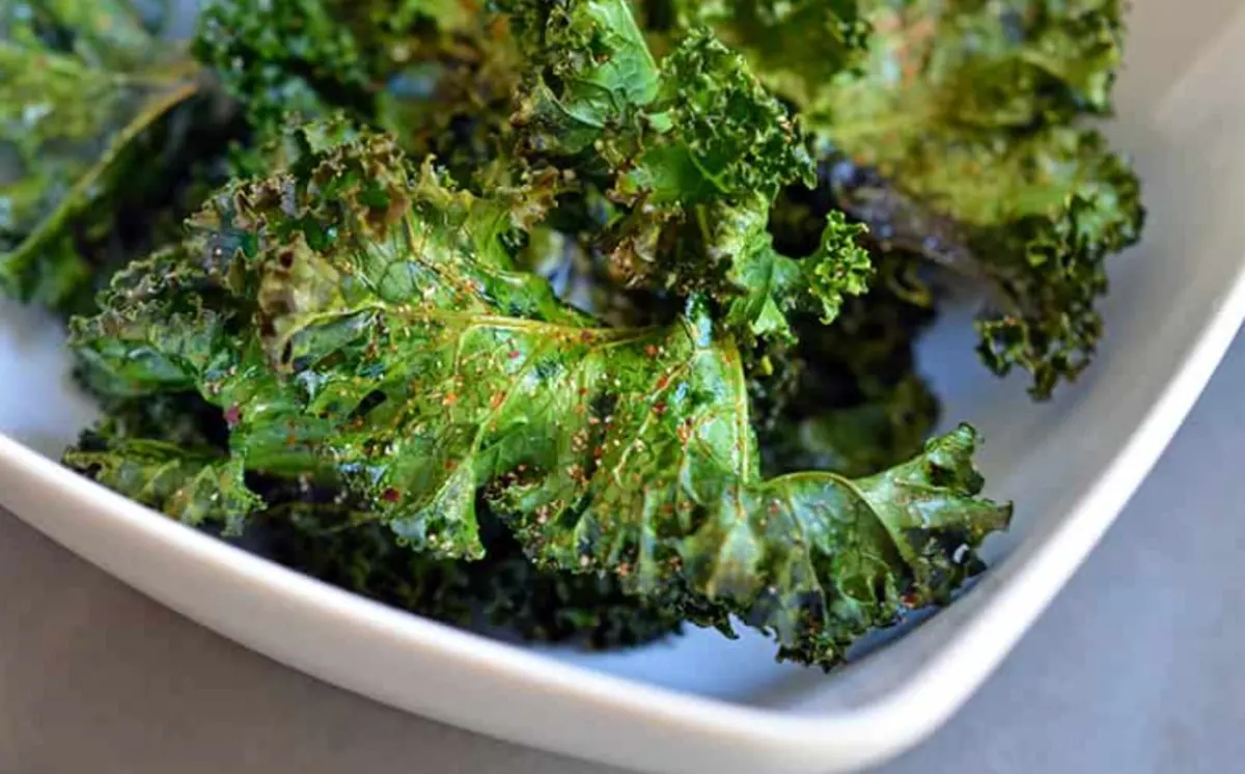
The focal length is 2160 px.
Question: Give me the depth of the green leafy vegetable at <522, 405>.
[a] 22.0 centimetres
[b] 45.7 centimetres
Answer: [a]

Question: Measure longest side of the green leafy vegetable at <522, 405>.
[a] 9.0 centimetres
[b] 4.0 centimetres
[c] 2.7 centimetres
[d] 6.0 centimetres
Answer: [a]

